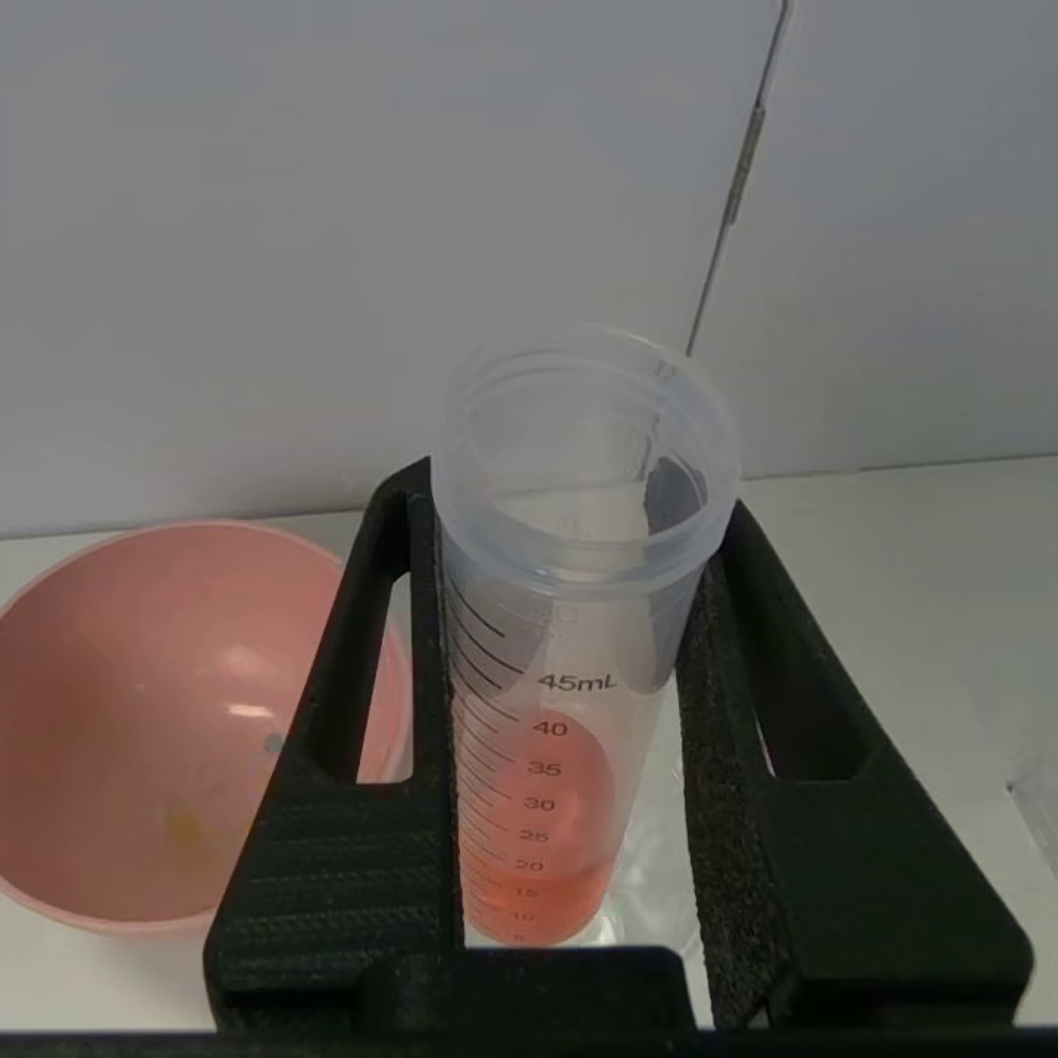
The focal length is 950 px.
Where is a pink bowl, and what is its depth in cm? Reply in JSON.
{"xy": [134, 670], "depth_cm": 36.5}
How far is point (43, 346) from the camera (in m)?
0.360
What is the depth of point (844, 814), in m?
0.074
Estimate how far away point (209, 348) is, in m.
0.374
